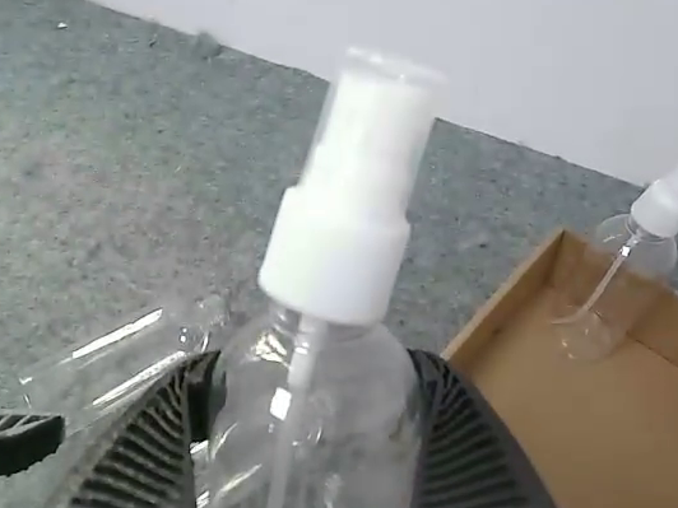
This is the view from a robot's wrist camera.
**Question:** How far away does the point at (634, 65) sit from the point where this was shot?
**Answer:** Close to 50.0 centimeters.

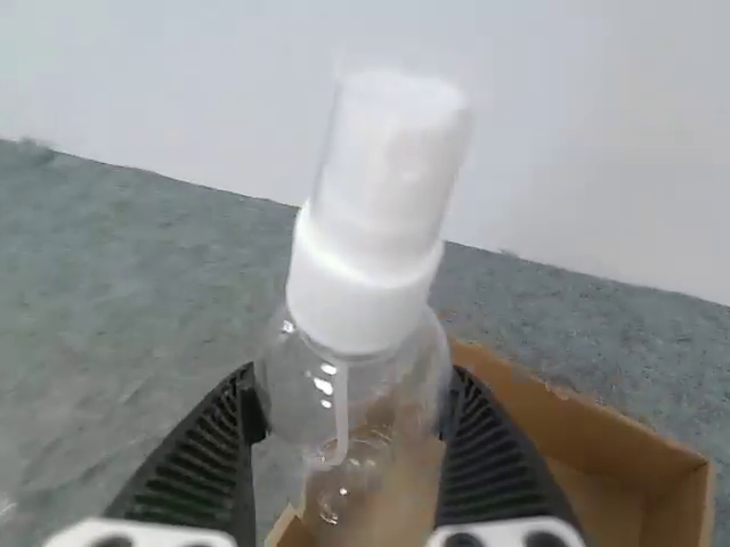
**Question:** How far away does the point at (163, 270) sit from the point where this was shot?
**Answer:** Close to 45.8 centimeters.

